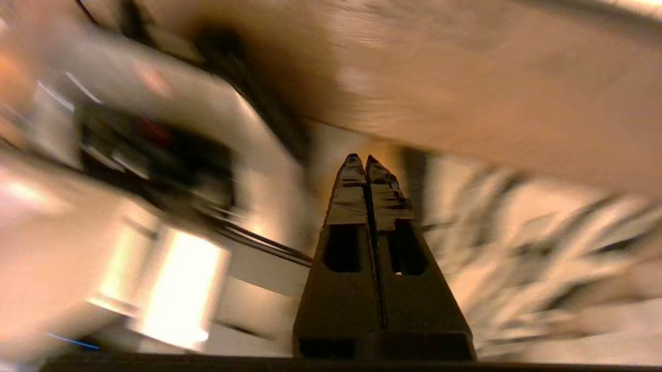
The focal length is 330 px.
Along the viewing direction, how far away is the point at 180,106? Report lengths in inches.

19.3

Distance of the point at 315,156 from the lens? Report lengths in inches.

31.2

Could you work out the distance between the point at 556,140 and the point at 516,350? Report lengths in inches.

27.9

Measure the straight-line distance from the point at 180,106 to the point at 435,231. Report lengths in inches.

25.7

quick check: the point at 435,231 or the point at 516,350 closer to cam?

point at 435,231

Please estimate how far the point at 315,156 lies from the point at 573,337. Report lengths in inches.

35.7

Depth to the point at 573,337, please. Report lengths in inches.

37.3

